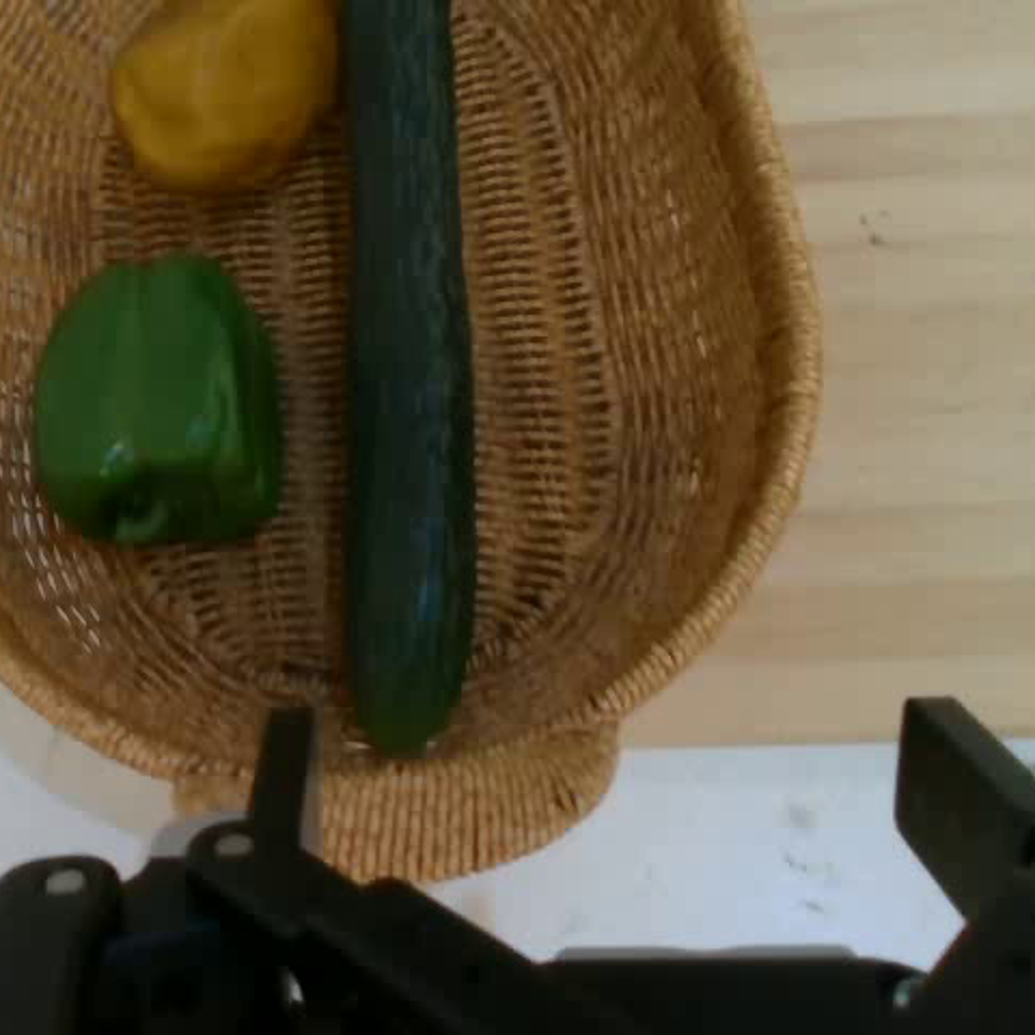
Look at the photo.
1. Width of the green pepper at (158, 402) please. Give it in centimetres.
Around 8 centimeters.
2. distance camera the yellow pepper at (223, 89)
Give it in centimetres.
Around 41 centimeters.
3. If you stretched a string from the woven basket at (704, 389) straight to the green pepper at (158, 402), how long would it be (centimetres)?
Around 17 centimeters.
